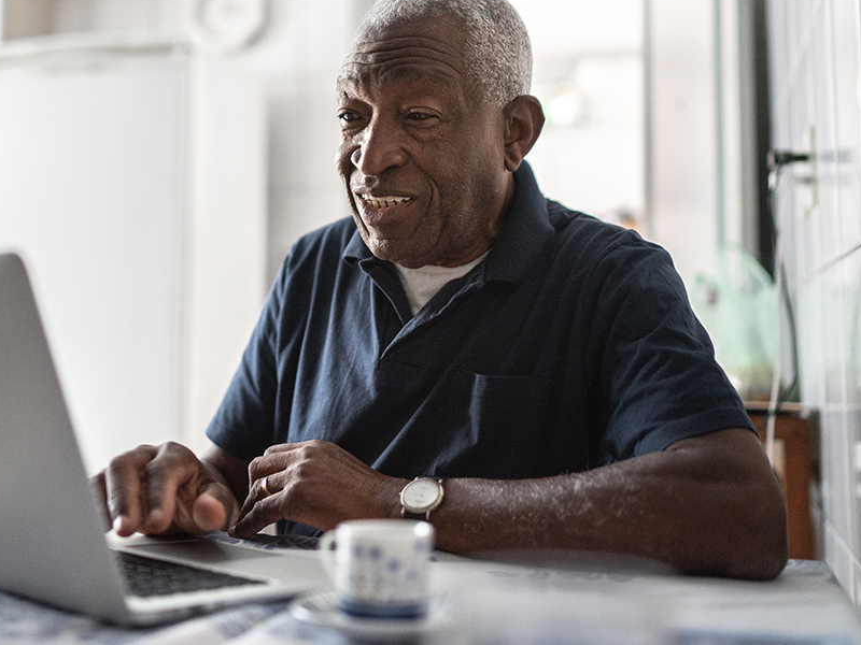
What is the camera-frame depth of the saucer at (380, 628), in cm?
56.5
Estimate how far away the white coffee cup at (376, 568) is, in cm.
56.4
